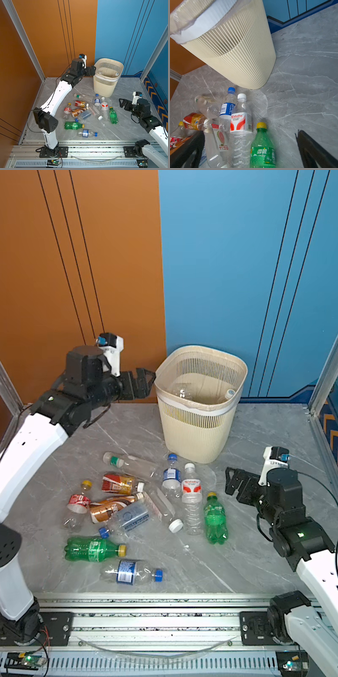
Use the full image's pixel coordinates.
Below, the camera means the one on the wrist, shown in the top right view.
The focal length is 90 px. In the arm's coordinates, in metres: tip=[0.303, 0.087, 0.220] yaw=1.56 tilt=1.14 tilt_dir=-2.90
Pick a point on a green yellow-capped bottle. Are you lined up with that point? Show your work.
Green yellow-capped bottle: pixel (262, 151)
Where the gripper would land if lowered vertically: (287, 145)
Gap right in the image ≈ -0.051 m
Gap up in the image ≈ -0.013 m
Image right, in the arm's axes = (cos(yaw), sin(yaw)) = (cos(1.56), sin(1.56)) = (0.011, 1.000)
Image up, in the arm's axes = (-sin(yaw), cos(yaw)) = (-1.000, 0.011)
Move = gap right × image right + gap up × image up = -0.051 × (0.011, 1.000) + (-0.013) × (-1.000, 0.011) = (0.012, -0.051) m
Target = tip + move = (0.303, 0.087) + (0.012, -0.051) = (0.315, 0.036) m
Distance to move = √(0.012² + (-0.051)²) = 0.052 m
Lined up (within 0.02 m)? 0.052 ≥ 0.02, so no
